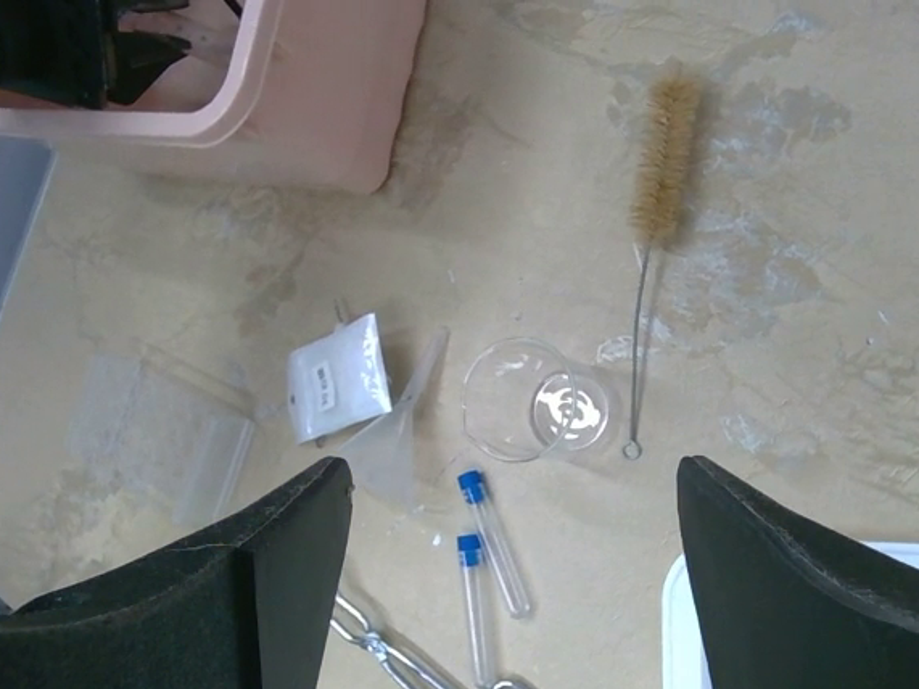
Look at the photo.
Q1. Which side should the pink bin seen at [277, 113] be moved toward, right or left in this photo, to come in line with the gripper?
A1. right

Q2. Which way — left or right — should the gripper slide to avoid the thin brush seen at [675, 92]?
A2. left

Q3. Is a 35 centimetres forward movement of the gripper going to overshoot the pink bin seen at [277, 113] with the fingertips? True or false?
A3. True

